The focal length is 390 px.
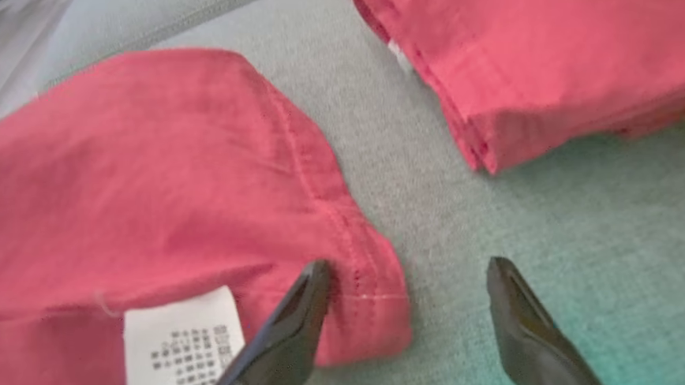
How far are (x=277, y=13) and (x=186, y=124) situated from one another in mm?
156

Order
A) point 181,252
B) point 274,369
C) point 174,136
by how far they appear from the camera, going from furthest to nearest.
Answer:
point 174,136
point 181,252
point 274,369

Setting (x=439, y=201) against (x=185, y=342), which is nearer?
(x=185, y=342)

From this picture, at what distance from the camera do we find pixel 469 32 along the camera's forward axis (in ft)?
0.42

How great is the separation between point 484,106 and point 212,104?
10.2 cm

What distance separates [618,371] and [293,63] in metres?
0.19

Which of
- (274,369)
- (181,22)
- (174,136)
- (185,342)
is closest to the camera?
(274,369)

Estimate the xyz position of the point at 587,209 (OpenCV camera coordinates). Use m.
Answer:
(0.074, 0.005, 0.109)

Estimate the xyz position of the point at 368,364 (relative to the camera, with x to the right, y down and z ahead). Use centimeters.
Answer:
(0.7, 4.8, 10.4)

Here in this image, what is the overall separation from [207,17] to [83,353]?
43.8 cm

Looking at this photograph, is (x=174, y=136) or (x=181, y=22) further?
(x=181, y=22)

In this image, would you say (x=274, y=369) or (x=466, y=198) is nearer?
(x=274, y=369)

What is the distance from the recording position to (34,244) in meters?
0.13

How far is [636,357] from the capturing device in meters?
0.08

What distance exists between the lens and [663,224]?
0.10 metres

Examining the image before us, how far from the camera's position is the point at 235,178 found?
5.23 inches

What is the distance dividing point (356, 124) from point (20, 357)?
5.04 inches

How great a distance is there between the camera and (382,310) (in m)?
0.10

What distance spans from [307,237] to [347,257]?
0.01m

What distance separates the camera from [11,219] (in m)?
0.14

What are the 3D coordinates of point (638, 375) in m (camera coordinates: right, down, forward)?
(0.071, 0.044, 0.080)

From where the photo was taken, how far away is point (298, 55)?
0.716ft

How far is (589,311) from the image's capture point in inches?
3.62
